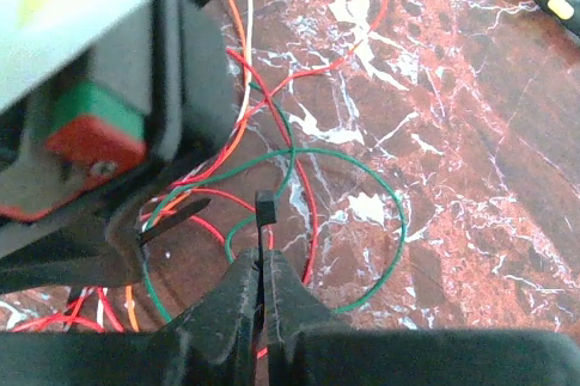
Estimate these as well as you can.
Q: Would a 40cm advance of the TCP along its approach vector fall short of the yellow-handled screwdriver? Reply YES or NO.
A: NO
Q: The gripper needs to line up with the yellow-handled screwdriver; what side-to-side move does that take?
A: 21.9cm right or so.
